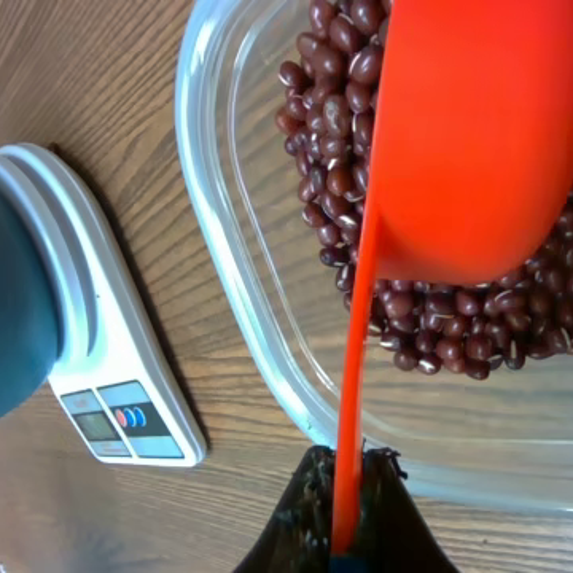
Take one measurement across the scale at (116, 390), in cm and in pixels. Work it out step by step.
Physical span ≈ 21.5 cm
Edge pixels: (6, 144), (151, 465)
Span in the image = √((151 - 6)² + (465 - 144)²) = 352 px
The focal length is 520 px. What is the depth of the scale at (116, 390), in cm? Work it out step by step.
Depth = focal length · physical span / span in the image = 520 · 21.5 / 352 = 31.8 cm
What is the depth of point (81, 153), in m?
0.301
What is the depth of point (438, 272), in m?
0.100
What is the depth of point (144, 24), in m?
0.234
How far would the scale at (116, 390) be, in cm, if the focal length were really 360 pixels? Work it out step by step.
Depth = focal length · physical span / span in the image = 360 · 21.5 / 352 = 22.0 cm
